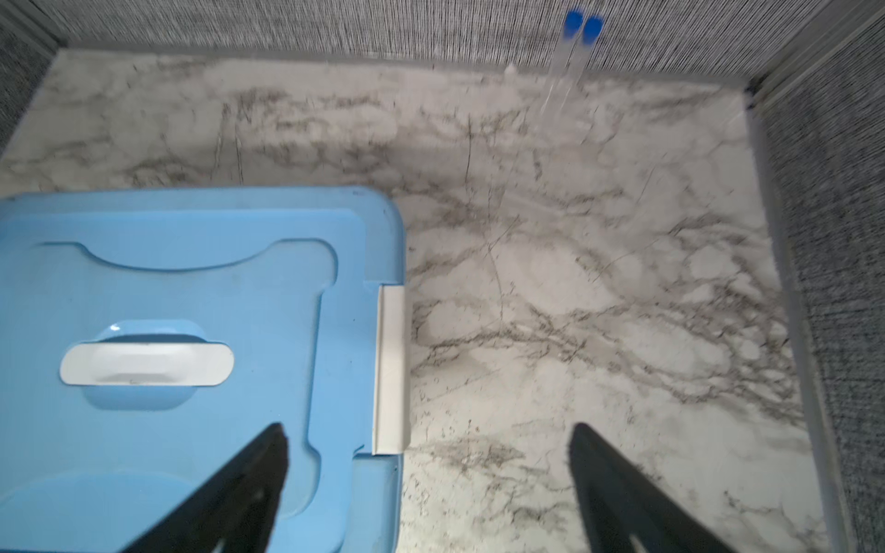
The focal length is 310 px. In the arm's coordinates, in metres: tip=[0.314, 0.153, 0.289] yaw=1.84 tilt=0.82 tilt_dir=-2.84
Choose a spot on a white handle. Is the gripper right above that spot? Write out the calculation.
White handle: at (103, 363)
Where the gripper would land: (436, 401)
Gap right in the image ~ -0.213 m
Gap up in the image ~ 0.030 m
Image right, in the arm's axes = (cos(yaw), sin(yaw)) = (cos(1.84), sin(1.84)) = (-0.266, 0.964)
Image up, in the arm's axes = (-sin(yaw), cos(yaw)) = (-0.964, -0.266)
Move = gap right * image right + gap up * image up = -0.213 * (-0.266, 0.964) + 0.030 * (-0.964, -0.266) = (0.028, -0.213) m
Target = tip + move = (0.314, 0.153) + (0.028, -0.213) = (0.342, -0.060) m
Distance to move = sqrt(0.028**2 + (-0.213)**2) = 0.215 m
Lined up (within 0.02 m)? 0.215 >= 0.02, so no
